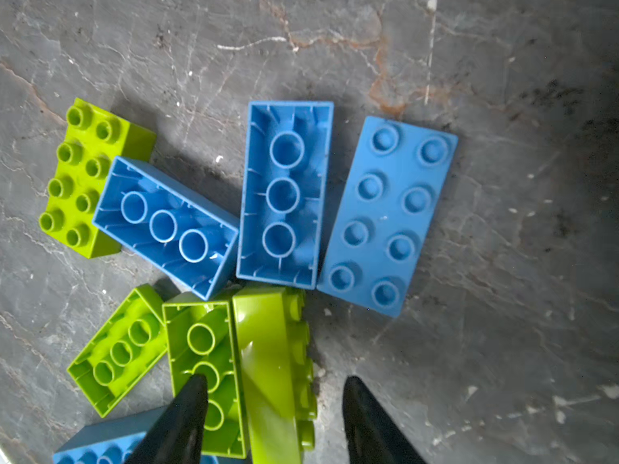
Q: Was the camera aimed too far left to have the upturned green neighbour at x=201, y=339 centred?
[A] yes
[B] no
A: B
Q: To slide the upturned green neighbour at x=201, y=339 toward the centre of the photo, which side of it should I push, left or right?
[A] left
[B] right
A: A
